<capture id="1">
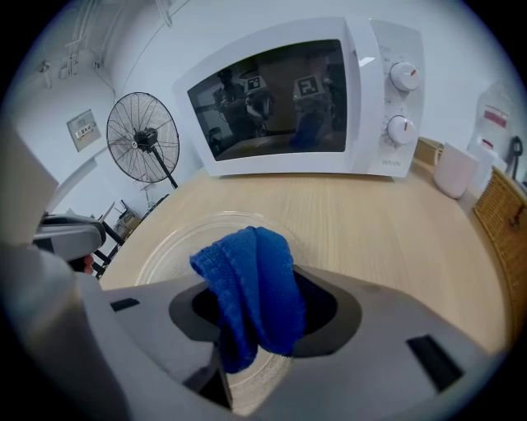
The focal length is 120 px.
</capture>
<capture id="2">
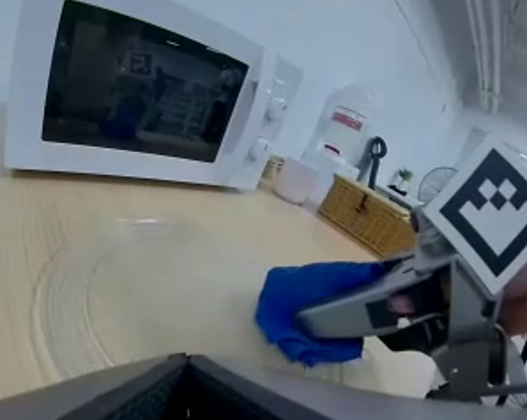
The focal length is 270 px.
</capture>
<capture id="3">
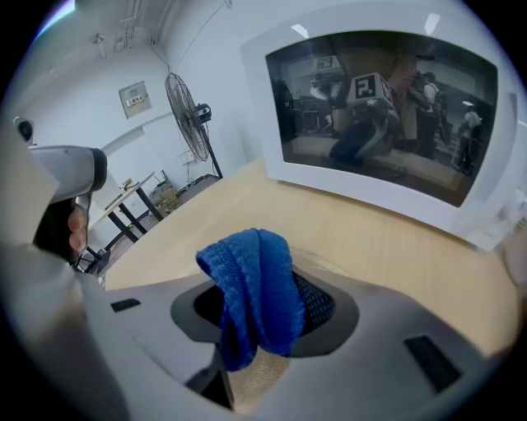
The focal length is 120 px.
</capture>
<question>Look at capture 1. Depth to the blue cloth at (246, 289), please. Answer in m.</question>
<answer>0.067 meters</answer>
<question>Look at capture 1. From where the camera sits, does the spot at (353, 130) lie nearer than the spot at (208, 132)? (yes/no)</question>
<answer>yes</answer>
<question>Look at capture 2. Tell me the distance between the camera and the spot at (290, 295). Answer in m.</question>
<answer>0.214 meters</answer>
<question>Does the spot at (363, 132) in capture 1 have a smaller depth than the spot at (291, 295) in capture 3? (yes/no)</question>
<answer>no</answer>
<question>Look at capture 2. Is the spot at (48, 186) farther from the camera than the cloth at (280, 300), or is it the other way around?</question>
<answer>the spot at (48, 186)</answer>
